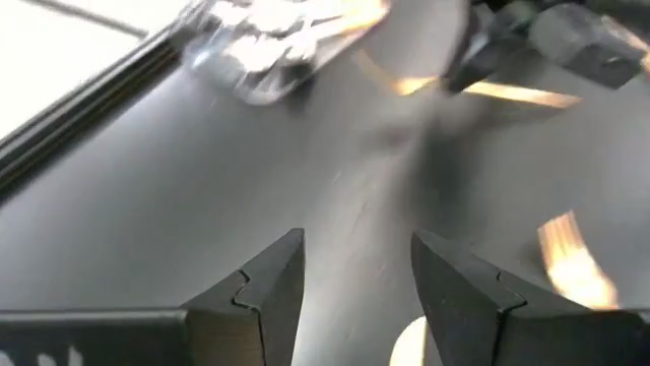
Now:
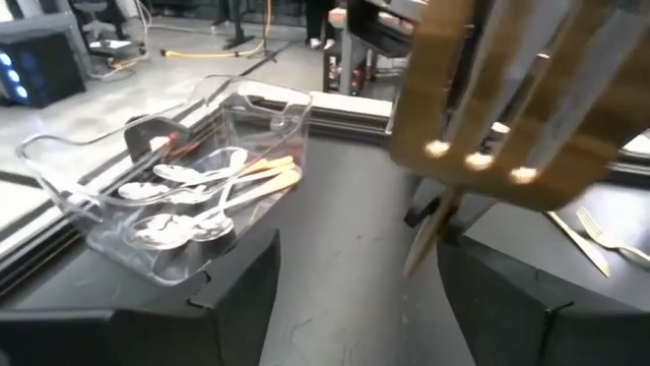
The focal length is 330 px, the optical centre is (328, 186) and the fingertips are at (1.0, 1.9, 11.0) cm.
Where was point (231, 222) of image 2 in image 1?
[314, 52]
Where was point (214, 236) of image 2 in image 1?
[296, 64]
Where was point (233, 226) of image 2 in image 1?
[314, 57]
